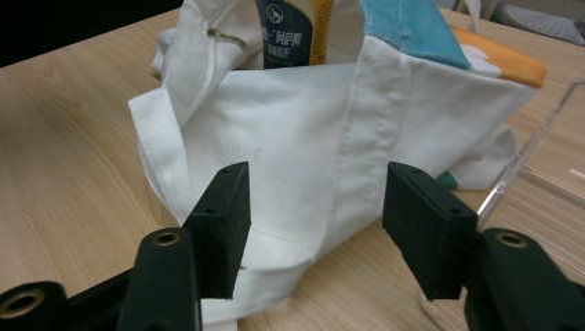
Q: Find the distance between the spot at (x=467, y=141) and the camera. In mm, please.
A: 172 mm
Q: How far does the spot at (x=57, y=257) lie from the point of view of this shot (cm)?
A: 19.1 cm
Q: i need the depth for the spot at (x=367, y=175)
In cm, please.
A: 15.4 cm
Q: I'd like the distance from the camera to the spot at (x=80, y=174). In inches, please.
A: 9.3 in
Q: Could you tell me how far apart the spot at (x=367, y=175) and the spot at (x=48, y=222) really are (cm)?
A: 21.8 cm
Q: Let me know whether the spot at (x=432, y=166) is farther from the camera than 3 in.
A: Yes
